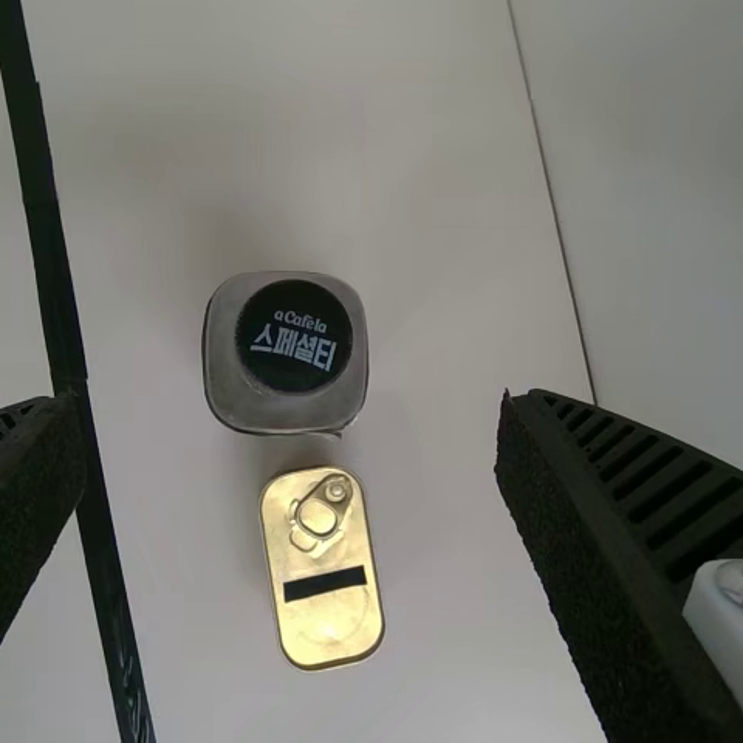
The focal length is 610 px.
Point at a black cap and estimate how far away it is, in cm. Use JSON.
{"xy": [293, 325], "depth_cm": 19.8}
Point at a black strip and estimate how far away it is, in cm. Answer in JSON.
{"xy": [56, 290], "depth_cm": 34.8}
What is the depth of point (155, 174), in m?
0.361
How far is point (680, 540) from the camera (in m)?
0.073
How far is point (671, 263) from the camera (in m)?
0.310
